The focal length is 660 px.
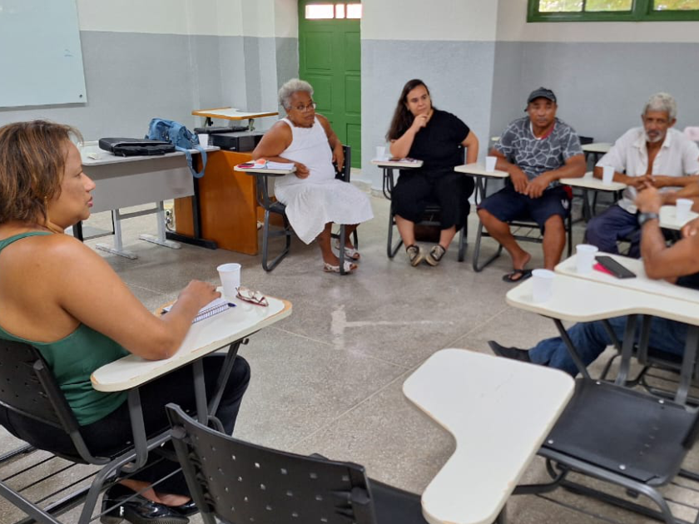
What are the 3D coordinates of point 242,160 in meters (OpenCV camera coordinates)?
(-0.75, -0.71, 4.70)

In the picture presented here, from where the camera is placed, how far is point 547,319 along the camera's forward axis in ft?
11.7

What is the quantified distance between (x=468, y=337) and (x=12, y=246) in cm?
236

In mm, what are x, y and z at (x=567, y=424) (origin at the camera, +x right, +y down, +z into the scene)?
(592, 441, 1753)

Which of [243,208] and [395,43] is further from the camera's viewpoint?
[395,43]

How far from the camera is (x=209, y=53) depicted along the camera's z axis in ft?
25.9

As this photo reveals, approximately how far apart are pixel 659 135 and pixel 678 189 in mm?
361

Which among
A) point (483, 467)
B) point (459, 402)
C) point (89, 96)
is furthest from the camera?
point (89, 96)

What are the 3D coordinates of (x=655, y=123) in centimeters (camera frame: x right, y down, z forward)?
(184, -84, 387)

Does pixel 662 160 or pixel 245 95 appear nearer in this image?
pixel 662 160

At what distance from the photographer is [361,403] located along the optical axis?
2.79 metres

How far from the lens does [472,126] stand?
6.20m

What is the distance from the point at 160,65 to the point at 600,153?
4.82 m

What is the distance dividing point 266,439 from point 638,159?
2.90m

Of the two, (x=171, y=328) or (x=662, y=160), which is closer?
(x=171, y=328)

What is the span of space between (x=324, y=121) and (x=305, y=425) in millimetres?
2723

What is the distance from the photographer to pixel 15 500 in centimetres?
186

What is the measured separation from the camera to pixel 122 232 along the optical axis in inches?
221

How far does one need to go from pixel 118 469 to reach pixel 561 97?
5491 millimetres

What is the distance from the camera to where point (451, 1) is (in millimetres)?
6003

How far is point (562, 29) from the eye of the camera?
600 centimetres

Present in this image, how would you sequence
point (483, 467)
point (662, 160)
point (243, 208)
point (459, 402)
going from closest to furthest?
point (483, 467) → point (459, 402) → point (662, 160) → point (243, 208)

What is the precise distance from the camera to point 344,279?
4.39 m
